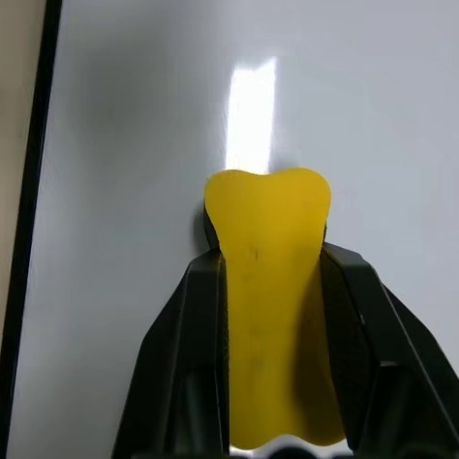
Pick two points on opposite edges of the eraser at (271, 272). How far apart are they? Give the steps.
Physical size ≈ 6.1 cm
Endpoints: (266, 174), (281, 433)
Size in the image = √((281 − 266)² + (433 − 174)²) = 259 px
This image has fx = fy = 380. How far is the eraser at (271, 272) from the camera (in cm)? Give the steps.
Distance = focal length × physical size / size in the image = 380 × 6.1 / 259 = 8.9 cm
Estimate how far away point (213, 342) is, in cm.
6.4
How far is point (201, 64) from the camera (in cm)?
12.4
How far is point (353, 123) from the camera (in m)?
0.132
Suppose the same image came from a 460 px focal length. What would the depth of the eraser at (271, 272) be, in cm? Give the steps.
Distance = focal length × physical size / size in the image = 460 × 6.1 / 259 = 10.8 cm
